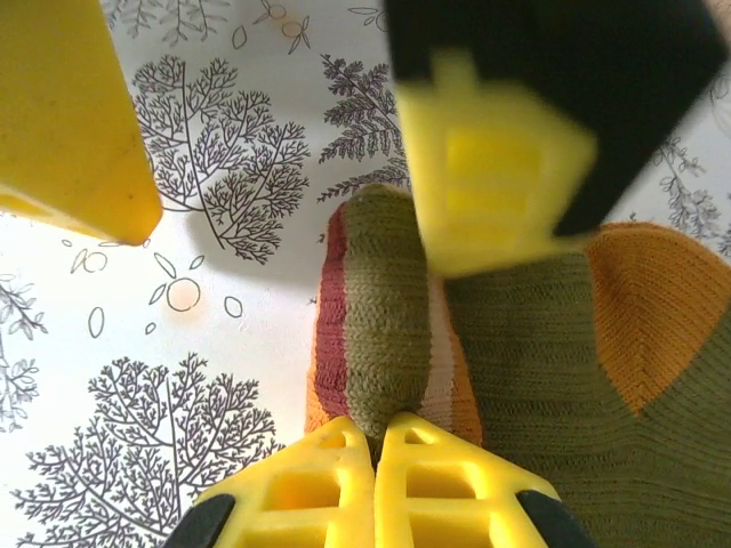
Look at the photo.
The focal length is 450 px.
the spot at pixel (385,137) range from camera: 5.5in.
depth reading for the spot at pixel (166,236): 4.9in.
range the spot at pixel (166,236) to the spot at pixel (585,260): 4.5in.
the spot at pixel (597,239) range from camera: 4.9in.
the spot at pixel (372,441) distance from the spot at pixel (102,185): 3.3in.
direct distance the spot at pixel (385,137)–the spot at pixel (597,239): 2.7in.
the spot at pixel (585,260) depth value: 4.7in.
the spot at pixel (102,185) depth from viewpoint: 4.0in.
